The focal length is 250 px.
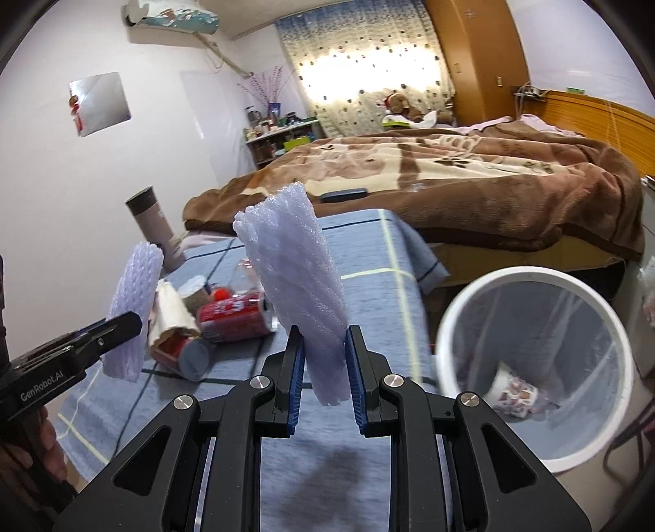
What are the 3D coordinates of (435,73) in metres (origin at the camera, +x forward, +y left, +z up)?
(1.717, -1.133, 1.951)

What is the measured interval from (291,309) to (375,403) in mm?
52

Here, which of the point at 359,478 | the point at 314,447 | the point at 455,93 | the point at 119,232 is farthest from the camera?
the point at 455,93

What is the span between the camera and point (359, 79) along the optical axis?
1.993 meters

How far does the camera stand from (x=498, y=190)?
1.667ft

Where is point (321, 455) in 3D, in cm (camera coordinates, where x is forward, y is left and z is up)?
(15.7, -0.1, -14.1)

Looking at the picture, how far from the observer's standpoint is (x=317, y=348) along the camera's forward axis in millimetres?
110

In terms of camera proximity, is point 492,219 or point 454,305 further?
point 492,219

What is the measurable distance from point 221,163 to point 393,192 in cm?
172.9

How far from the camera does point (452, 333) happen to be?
21.2 centimetres

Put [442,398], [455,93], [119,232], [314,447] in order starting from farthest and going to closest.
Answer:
[455,93]
[119,232]
[314,447]
[442,398]

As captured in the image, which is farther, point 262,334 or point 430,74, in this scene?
point 430,74

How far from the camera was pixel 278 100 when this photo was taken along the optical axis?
2242 mm

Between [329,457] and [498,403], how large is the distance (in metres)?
0.234

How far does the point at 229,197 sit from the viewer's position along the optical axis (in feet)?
2.976

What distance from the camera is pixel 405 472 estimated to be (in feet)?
0.135

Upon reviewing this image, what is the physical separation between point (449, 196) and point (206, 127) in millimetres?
1937

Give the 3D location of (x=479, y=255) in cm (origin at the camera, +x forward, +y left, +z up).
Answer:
(54.6, -40.1, 4.1)

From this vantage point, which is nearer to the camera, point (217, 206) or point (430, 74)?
point (217, 206)

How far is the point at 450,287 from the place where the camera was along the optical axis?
2.163 ft

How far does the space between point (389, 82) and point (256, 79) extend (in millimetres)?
1404

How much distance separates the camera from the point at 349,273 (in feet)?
1.091

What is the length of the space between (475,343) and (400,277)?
144 mm
